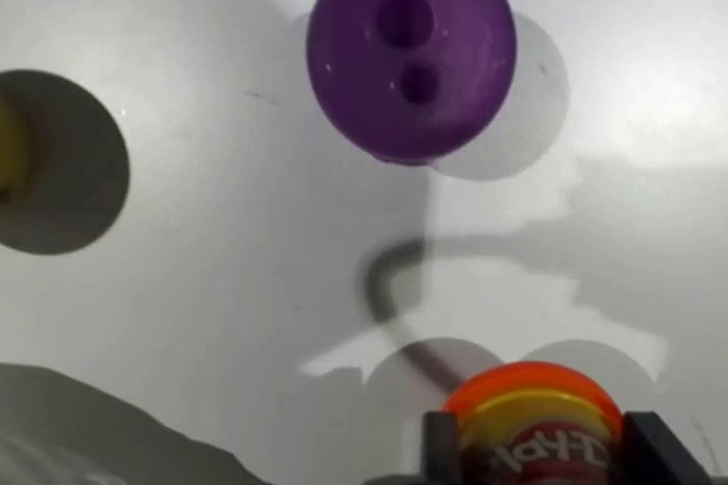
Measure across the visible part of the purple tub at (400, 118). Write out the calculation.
Actual size ~ 4.5 cm
Edge pixels: (308, 71), (513, 71)
Size in the image = 513 - 308 = 205 px
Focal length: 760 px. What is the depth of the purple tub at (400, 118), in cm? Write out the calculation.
Distance from the camera = focal length * actual size / size in the image = 760 * 4.5 / 205 = 16.7 cm
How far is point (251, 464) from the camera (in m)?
0.25
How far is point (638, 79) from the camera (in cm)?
21.7
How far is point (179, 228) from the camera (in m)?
0.23
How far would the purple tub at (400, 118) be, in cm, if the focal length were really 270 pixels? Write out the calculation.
Distance from the camera = focal length * actual size / size in the image = 270 * 4.5 / 205 = 5.9 cm
